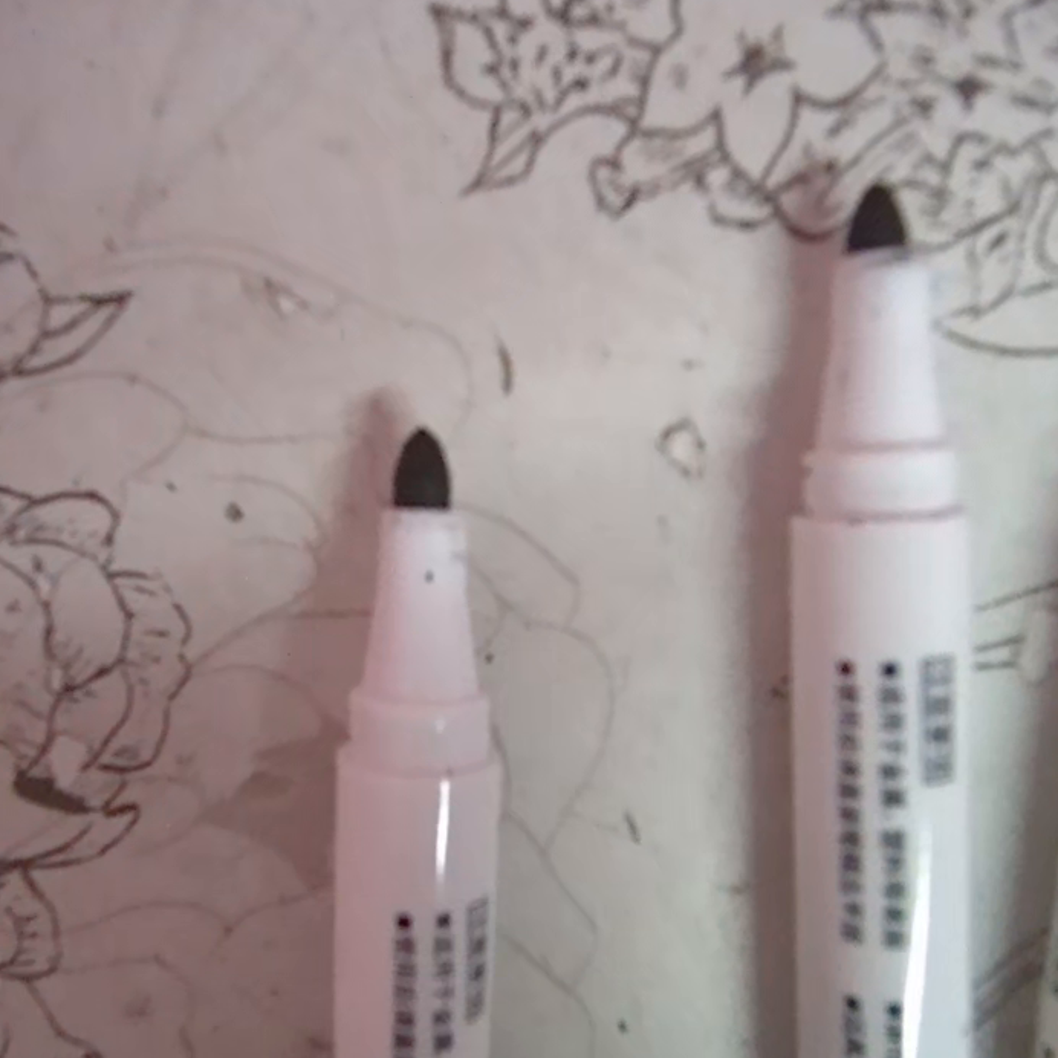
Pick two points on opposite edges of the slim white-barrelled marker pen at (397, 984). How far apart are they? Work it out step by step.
Physical span ≈ 1.3 cm
Edge pixels: (334, 983), (490, 986)
Apparent span = √((490 - 334)² + (986 - 983)²) = 156 px
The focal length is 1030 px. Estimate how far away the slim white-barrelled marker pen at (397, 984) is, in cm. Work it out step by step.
Distance = focal length × physical span / apparent span = 1030 × 1.3 / 156 = 8.6 cm
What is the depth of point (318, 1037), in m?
0.10
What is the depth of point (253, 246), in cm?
8.7
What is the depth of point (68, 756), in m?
0.09
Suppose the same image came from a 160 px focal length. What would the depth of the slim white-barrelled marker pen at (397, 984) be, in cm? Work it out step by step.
Distance = focal length × physical span / apparent span = 160 × 1.3 / 156 = 1.3 cm
